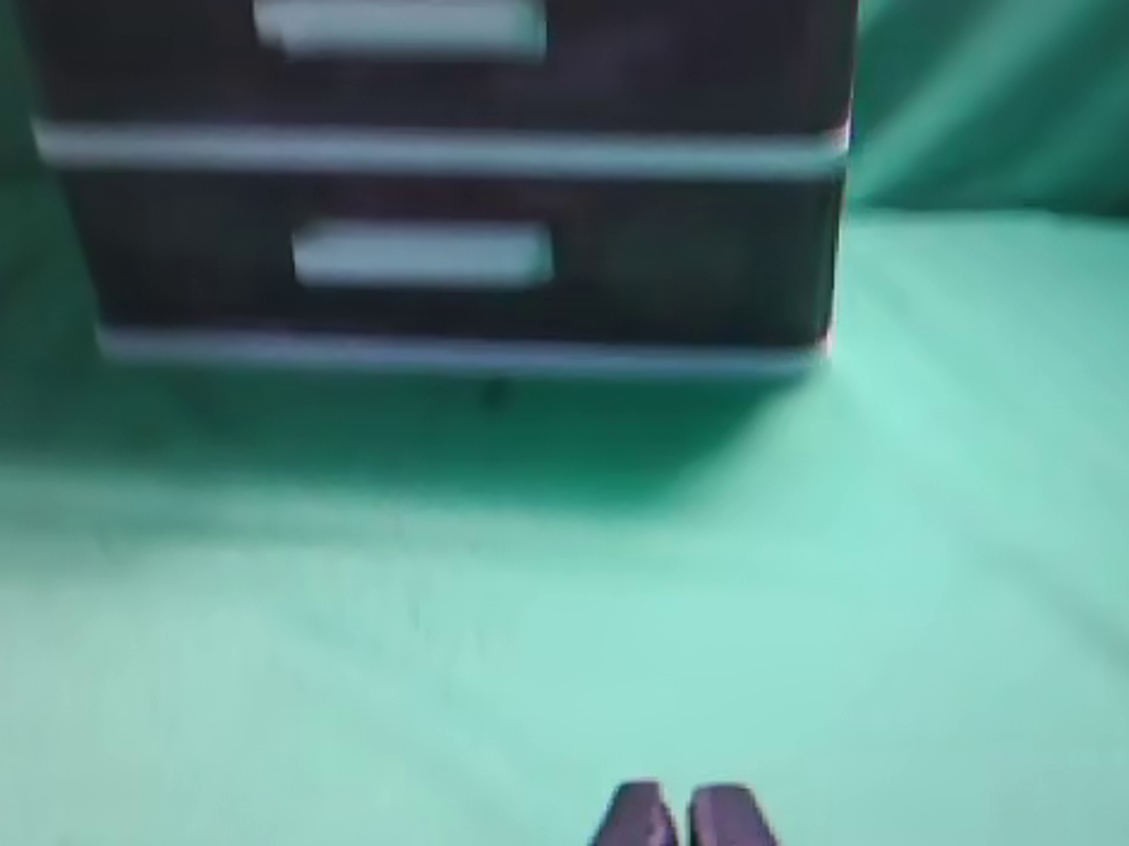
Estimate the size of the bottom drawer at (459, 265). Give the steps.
Physical span ≈ 31.9 cm
Edge pixels: (88, 261), (831, 271)
Span in pixels = √((831 − 88)² + (271 − 261)²) = 743 px
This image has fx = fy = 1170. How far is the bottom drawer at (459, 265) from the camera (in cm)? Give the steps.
Depth = focal length × physical span ÷ span in pixels = 1170 × 31.9 ÷ 743 = 50.2 cm
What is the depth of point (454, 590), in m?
0.38
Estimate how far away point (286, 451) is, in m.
0.46
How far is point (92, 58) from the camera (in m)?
0.46
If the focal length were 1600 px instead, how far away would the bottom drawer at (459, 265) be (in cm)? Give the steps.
Depth = focal length × physical span ÷ span in pixels = 1600 × 31.9 ÷ 743 = 68.7 cm
